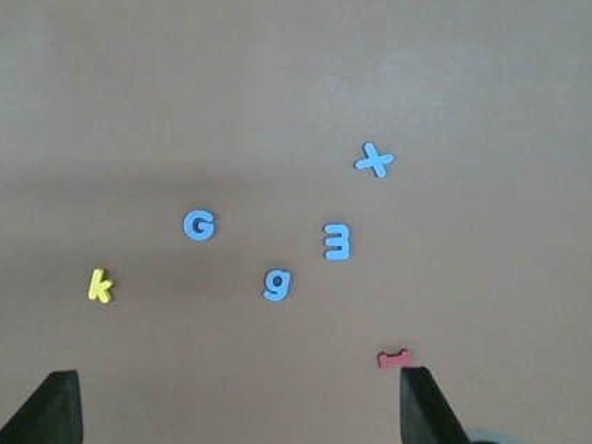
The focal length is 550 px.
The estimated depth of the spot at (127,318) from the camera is 58 centimetres.
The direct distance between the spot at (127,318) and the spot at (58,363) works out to 9 centimetres.
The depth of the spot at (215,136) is 55 centimetres.
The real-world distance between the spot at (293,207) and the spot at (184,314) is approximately 16 centimetres.
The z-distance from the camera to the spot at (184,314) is 58 centimetres.
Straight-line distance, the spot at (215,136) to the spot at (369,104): 16 centimetres.
